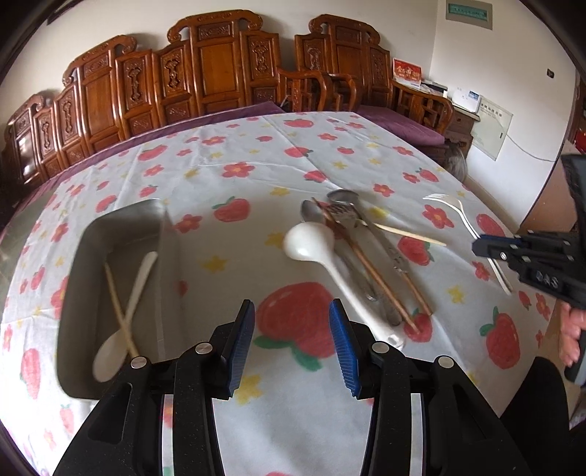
Prompt: Estimate how far from the lens the spot at pixel 290,374 is.
Response: I'd estimate 159mm.

Prompt: Judge whether the spot at pixel 370,375 lies more than 100mm away from the camera. Yes or no?
Response: No.

Prompt: The spot at pixel 220,133 vs the spot at pixel 104,278: how much deeper into the scene is the first?
Response: Looks like 280mm.

Prompt: Which is farther away in this picture, the spot at pixel 289,353 or the spot at pixel 397,350?
Response: the spot at pixel 289,353

Prompt: Straight-line distance, the spot at pixel 397,350 to the spot at pixel 220,133?
Response: roughly 565mm

Prompt: Estimate depth: the spot at pixel 385,429.
Response: The spot at pixel 385,429 sits about 41mm away.

